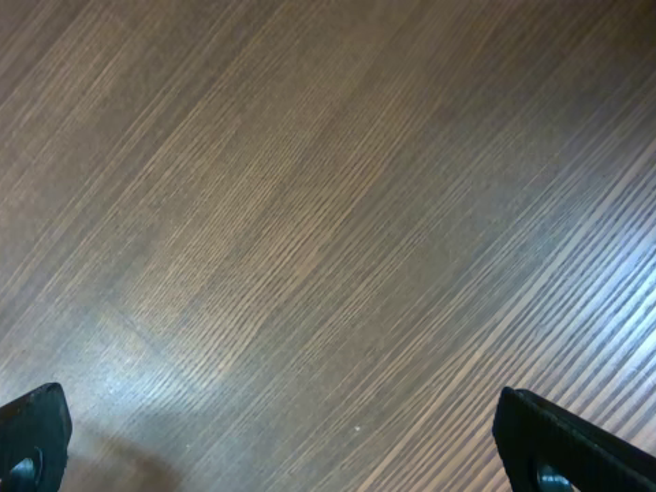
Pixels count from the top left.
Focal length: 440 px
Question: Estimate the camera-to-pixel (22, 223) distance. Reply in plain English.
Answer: Around 0.313 meters.

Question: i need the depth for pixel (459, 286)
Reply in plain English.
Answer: It's roughly 0.303 meters from the lens.

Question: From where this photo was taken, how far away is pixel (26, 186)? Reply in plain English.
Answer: Estimated at 0.314 meters.

